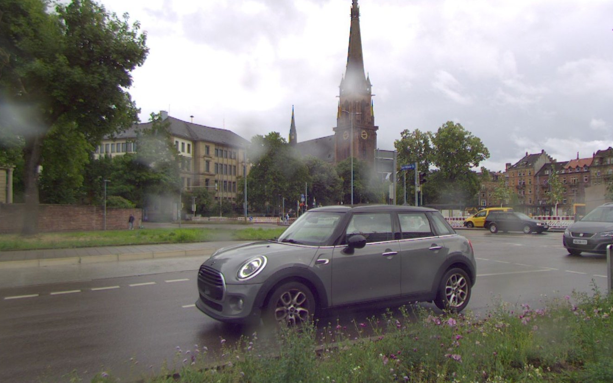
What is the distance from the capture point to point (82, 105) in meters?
19.0

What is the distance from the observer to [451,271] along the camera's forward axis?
6.14 metres

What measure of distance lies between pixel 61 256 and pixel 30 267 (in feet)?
2.56

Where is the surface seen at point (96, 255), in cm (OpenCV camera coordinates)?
(-608, 178, 1322)

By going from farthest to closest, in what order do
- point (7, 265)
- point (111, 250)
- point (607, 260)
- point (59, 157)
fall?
point (59, 157) → point (111, 250) → point (7, 265) → point (607, 260)

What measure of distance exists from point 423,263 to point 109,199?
154 ft

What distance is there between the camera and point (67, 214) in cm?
4011

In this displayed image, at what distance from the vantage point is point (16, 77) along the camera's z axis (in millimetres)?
16969

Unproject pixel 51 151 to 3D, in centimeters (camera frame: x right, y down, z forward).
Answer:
(-2078, -317, 3740)

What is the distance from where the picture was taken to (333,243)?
225 inches

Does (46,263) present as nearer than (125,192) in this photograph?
Yes

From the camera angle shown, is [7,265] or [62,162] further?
[62,162]

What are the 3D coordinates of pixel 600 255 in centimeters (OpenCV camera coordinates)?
(377, 79, 574)

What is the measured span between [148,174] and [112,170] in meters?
4.19

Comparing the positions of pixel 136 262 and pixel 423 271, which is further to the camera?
pixel 136 262

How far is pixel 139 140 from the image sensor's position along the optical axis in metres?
63.0

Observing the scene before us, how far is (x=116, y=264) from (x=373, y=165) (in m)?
17.5

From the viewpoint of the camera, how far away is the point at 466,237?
6466mm

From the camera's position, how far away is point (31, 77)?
60.4 ft

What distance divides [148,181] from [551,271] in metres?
55.2

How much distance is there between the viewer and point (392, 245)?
5697mm

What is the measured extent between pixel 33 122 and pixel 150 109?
46281mm

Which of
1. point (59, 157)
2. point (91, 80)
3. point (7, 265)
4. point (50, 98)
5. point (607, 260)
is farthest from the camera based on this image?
point (59, 157)
